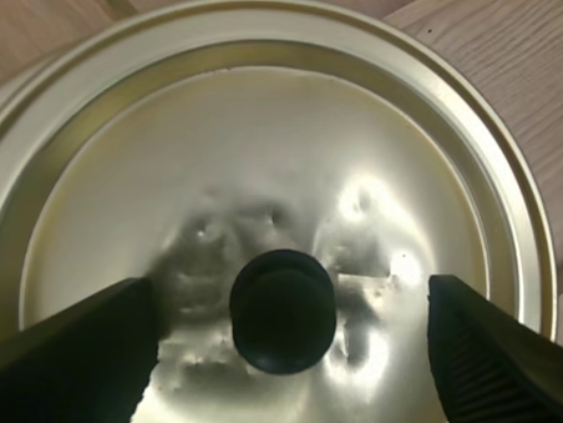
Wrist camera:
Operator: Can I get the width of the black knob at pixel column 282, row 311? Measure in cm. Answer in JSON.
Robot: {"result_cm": 2.6}
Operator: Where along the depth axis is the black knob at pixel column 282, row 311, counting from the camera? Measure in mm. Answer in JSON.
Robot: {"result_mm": 117}
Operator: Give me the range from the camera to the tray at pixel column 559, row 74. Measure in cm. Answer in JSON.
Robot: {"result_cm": 25.8}
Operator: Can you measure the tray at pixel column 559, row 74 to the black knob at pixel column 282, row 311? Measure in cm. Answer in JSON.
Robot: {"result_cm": 21.1}
